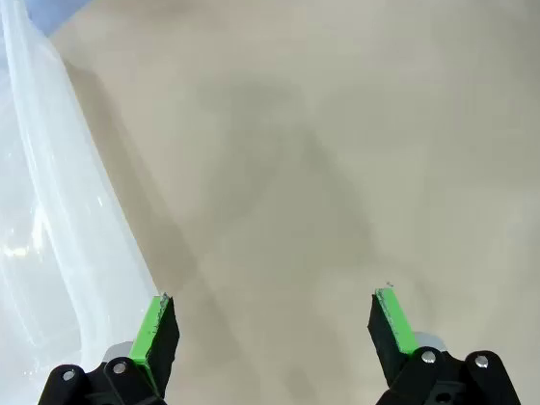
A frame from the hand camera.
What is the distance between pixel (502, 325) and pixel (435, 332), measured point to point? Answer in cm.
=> 5.9 centimetres
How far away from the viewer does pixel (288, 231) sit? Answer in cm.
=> 24.4 centimetres
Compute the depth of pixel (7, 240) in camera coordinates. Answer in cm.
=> 27.1 centimetres
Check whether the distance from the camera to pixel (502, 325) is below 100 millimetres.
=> nope
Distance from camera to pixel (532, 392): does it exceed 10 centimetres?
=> yep
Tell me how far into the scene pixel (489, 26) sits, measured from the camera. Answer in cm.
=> 24.3 centimetres
